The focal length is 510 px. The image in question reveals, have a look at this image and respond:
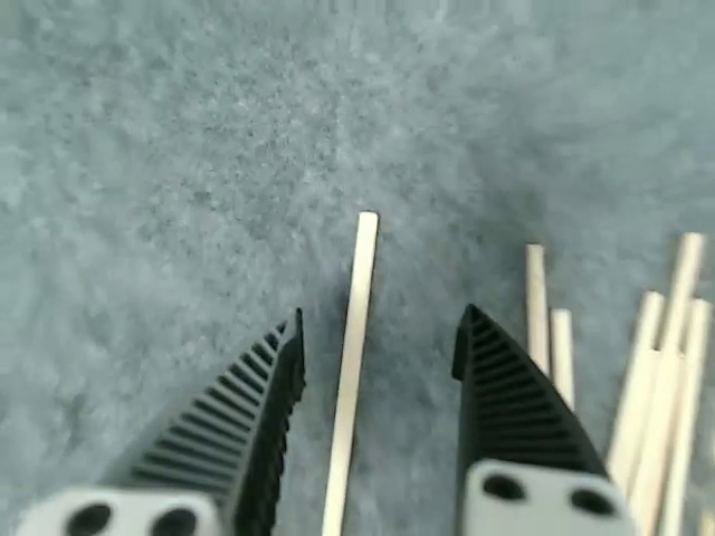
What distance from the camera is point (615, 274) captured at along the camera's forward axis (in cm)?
16.5

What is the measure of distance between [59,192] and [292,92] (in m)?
0.067

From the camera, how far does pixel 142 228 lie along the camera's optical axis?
13.9 centimetres

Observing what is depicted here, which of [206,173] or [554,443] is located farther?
[206,173]

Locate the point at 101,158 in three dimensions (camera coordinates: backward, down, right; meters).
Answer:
(-0.135, -0.028, -0.065)

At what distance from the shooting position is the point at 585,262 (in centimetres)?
16.3

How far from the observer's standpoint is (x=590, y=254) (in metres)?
0.163

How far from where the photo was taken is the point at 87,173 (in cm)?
13.5

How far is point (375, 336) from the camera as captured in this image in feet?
0.502

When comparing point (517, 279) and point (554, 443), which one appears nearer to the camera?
point (554, 443)

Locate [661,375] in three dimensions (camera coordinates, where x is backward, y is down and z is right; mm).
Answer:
(-167, 37, 103)

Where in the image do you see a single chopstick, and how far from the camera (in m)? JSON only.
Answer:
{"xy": [355, 324], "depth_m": 0.150}

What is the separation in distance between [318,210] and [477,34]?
2.70 inches

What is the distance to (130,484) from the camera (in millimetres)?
79

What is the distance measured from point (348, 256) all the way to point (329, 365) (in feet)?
0.109

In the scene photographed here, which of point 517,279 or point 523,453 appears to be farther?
point 517,279

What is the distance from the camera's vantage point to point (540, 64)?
0.501 feet

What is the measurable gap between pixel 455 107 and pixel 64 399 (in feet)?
0.450
